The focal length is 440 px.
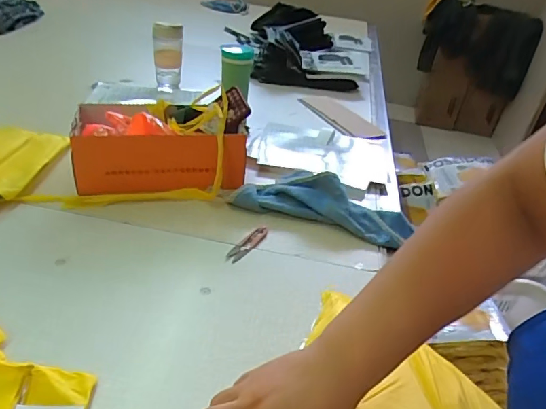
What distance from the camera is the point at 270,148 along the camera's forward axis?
3.799 feet

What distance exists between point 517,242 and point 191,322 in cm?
38.8

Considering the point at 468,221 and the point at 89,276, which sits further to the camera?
the point at 89,276

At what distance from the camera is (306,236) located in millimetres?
758

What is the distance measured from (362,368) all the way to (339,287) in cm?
32.1

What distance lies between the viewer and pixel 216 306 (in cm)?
59.3

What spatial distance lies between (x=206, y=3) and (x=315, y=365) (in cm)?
262.9

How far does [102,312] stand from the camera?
0.55 m

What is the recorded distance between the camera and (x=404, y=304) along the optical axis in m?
0.36

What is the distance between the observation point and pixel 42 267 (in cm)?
60.7

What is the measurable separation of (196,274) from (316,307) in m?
0.18

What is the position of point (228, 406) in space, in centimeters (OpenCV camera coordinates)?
(-3.6, 16.3, 34.9)

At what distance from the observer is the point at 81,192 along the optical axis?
2.577 ft

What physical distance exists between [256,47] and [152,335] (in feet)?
5.29

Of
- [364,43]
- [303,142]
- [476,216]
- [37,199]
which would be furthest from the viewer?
[364,43]

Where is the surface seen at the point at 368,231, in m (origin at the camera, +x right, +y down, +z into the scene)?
(0.168, 0.047, 0.769)

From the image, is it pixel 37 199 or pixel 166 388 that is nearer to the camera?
pixel 166 388

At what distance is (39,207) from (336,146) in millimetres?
734

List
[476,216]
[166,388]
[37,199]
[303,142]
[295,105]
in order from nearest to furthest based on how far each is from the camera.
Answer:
[476,216] < [166,388] < [37,199] < [303,142] < [295,105]

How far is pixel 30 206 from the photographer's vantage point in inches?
28.46

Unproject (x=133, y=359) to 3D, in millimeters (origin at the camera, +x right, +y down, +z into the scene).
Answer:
(-163, 181, 503)

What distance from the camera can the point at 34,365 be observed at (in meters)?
0.47
